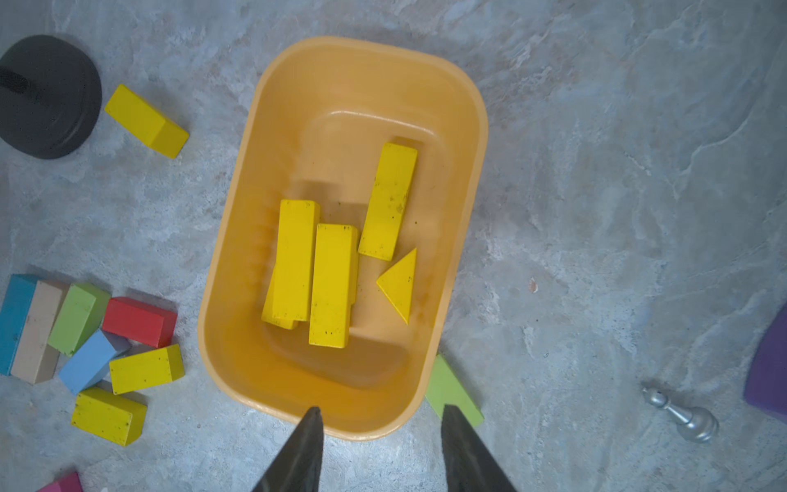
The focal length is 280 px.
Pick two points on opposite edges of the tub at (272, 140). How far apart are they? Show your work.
Physical size ≈ 16.6 cm
Edge pixels: (225, 207), (458, 264)
Size in the image = √((458 - 225)² + (264 - 207)²) = 240 px
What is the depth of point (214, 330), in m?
0.203
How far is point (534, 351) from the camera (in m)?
0.233
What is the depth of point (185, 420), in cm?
26.4
